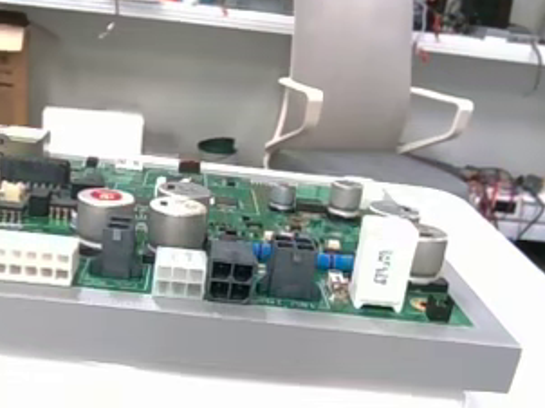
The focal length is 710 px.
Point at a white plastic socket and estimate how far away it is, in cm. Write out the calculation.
Pixel: (172, 271)
Edge pixels: (155, 271), (207, 274)
Size in pixels = √((207 - 155)² + (274 - 271)²) = 52 px
Real size ≈ 1.4 cm
Depth = focal length × real size / size in pixels = 710 × 1.4 / 52 = 19.1 cm
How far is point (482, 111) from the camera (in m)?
2.939
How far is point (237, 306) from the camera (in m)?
0.195
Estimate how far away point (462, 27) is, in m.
2.673
